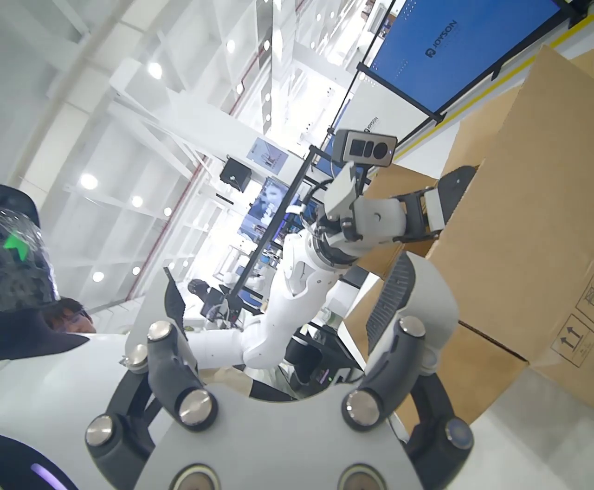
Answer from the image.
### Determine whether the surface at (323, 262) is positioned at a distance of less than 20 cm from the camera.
No

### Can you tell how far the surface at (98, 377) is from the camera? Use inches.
11.4 in

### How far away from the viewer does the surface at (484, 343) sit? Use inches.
7.6 in

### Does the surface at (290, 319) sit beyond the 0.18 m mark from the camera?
Yes

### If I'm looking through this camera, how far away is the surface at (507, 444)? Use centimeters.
26.5 cm

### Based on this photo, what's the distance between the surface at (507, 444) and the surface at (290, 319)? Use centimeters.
34.2 cm

